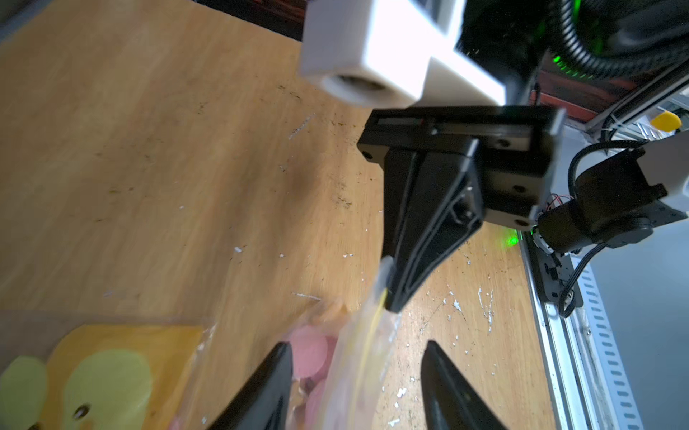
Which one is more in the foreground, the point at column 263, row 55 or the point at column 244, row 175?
the point at column 244, row 175
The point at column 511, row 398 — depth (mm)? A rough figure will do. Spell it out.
two hundred seventy-nine millimetres
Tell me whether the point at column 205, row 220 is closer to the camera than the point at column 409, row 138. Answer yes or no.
no
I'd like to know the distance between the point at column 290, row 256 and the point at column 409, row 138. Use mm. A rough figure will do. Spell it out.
one hundred eighty-six millimetres
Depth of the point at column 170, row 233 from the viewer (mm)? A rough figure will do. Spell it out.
two hundred forty-two millimetres
